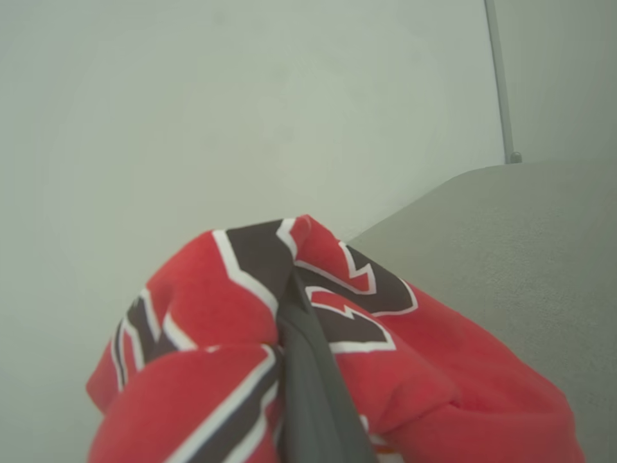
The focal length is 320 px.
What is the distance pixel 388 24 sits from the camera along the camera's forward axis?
77.4cm

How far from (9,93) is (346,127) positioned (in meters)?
0.62

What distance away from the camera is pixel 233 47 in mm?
561

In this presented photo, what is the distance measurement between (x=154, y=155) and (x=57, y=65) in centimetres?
17.2

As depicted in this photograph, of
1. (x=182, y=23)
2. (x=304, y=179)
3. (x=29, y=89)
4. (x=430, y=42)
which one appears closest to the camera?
(x=29, y=89)

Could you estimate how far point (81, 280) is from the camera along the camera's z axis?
452 millimetres

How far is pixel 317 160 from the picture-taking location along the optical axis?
2.346 ft

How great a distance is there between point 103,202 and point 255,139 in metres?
0.29

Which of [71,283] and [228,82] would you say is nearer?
[71,283]

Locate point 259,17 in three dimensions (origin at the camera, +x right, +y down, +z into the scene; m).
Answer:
(-0.090, -0.393, 0.586)

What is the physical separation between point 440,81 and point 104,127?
0.89 metres

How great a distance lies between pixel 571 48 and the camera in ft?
2.91

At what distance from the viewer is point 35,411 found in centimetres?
42.0

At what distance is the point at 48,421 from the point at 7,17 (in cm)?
59.5

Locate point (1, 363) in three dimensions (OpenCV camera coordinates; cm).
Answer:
(-45.3, 19.3, 39.1)

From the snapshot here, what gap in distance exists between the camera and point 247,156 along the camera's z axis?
1.978 feet

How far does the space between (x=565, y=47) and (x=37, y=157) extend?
1249mm

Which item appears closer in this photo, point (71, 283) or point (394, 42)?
point (71, 283)

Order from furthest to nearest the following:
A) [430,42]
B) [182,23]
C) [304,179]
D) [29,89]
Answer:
[430,42]
[304,179]
[182,23]
[29,89]

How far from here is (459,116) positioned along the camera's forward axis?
992mm

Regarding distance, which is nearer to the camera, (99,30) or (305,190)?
(99,30)

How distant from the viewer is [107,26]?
0.44 meters

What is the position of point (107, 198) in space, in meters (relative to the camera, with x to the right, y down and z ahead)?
(-0.316, -0.054, 0.466)
